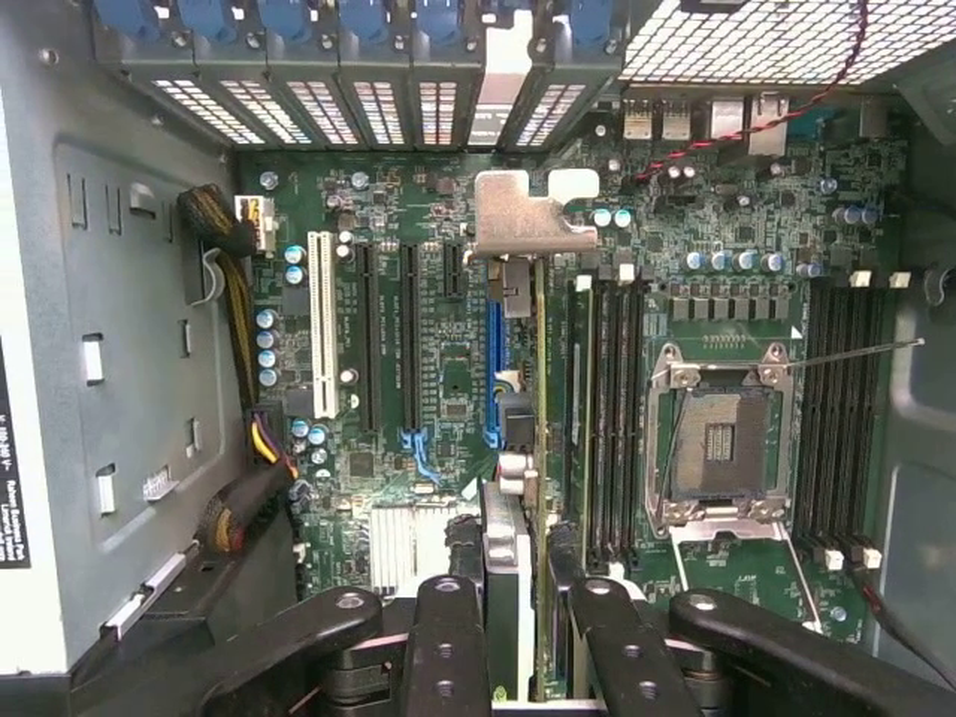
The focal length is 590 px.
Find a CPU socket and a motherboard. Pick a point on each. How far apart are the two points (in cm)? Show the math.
CPU socket: pixel (719, 424), depth ≈ 30.0 cm
Motherboard: pixel (705, 462), depth ≈ 30.2 cm
Offset in the image plane ≈ 2.0 cm
Depth offset = 30.2 - 30.0 = 0.2 cm
Total distance = √(offset in the image plane² + depth offset²) = √(2.0² + 0.2²) = 2.0 cm
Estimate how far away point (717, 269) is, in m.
0.286
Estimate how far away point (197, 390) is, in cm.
23.5
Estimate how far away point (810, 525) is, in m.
0.309
